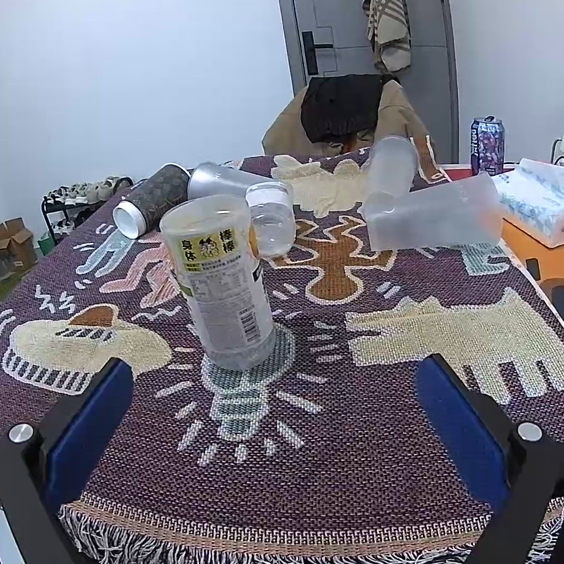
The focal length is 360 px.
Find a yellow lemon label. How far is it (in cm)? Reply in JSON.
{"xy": [224, 284], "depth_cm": 23.6}
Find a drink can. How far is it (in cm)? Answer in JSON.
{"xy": [488, 146], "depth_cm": 52.6}
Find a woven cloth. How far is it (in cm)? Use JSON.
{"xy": [391, 416], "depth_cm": 22.1}
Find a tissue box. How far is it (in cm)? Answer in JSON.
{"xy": [543, 211], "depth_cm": 35.0}
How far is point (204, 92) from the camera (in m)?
1.800
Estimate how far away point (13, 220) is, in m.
2.306
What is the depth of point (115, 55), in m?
1.702
